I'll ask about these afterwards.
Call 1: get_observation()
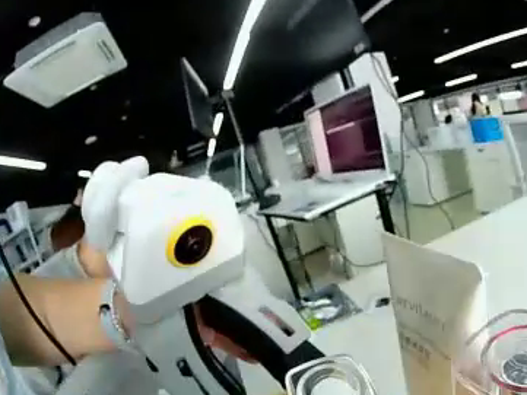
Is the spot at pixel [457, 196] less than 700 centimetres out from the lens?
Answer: yes
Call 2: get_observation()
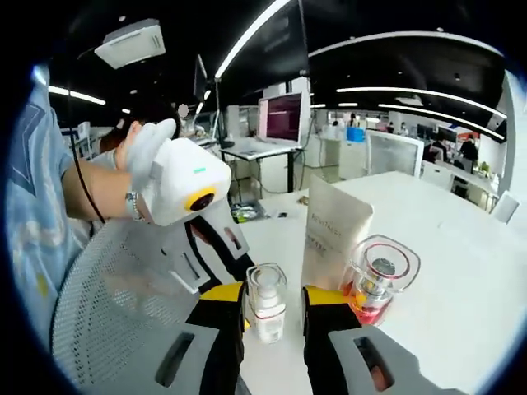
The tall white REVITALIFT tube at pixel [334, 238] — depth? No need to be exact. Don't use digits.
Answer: eleven centimetres
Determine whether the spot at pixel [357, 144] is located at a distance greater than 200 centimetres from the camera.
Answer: yes
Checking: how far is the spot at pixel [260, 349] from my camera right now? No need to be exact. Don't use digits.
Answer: sixteen centimetres
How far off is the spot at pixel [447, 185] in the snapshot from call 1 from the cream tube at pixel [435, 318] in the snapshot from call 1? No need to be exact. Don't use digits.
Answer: three hundred eighty-two centimetres
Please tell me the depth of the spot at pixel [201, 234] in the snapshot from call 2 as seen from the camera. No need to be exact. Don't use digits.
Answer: eighteen centimetres
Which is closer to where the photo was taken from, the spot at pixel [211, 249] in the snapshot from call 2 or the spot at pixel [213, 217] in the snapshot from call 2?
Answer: the spot at pixel [213, 217] in the snapshot from call 2
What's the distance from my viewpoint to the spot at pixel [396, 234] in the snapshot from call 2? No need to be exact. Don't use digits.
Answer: thirty-five centimetres
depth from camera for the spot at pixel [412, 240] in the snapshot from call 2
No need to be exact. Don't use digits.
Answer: thirty-two centimetres
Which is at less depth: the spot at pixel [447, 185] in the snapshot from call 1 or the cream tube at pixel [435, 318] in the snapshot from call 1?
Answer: the cream tube at pixel [435, 318] in the snapshot from call 1
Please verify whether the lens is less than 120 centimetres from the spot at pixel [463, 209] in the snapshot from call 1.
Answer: no
